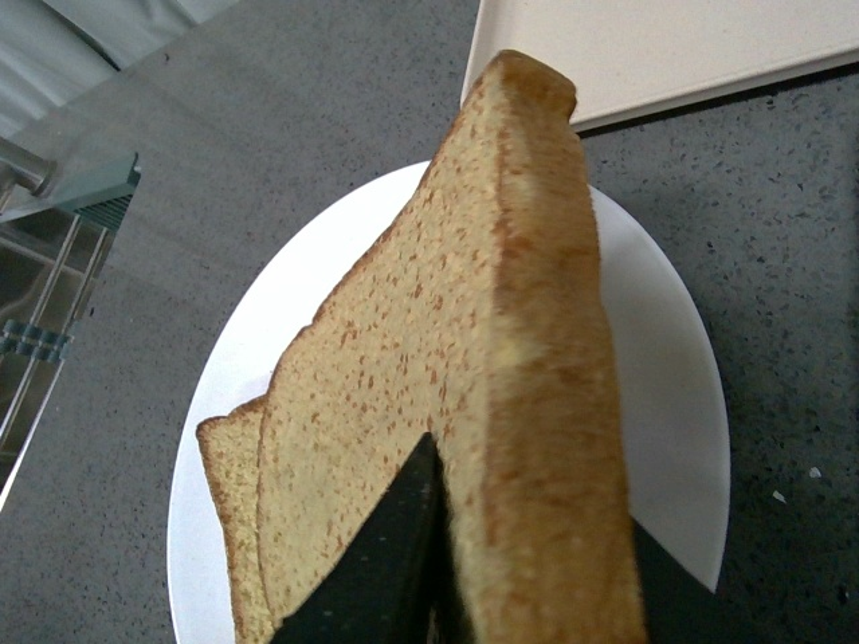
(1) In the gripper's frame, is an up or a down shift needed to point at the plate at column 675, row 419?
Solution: down
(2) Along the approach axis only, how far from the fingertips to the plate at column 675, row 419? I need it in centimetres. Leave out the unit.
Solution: 4.0
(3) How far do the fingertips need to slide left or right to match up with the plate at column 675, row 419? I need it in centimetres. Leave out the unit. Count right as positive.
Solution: 6.0
